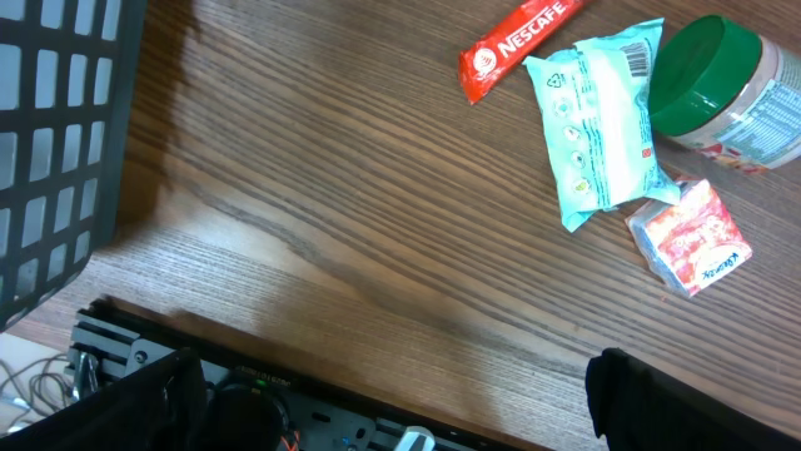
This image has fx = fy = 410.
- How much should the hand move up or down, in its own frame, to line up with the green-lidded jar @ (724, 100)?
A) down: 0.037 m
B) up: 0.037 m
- B
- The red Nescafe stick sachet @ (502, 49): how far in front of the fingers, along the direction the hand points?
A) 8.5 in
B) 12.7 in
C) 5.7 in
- A
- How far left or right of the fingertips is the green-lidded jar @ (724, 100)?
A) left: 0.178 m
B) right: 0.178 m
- B
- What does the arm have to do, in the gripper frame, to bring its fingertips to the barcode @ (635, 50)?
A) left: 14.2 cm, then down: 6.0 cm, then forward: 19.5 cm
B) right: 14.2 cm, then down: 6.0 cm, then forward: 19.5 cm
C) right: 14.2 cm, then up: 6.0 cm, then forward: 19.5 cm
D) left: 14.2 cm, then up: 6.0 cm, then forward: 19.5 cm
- C
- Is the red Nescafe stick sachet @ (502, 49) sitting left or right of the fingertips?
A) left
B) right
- B
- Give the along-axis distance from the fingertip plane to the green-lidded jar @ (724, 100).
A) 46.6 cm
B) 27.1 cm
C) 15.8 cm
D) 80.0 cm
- C
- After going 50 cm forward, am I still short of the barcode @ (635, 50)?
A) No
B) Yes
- A
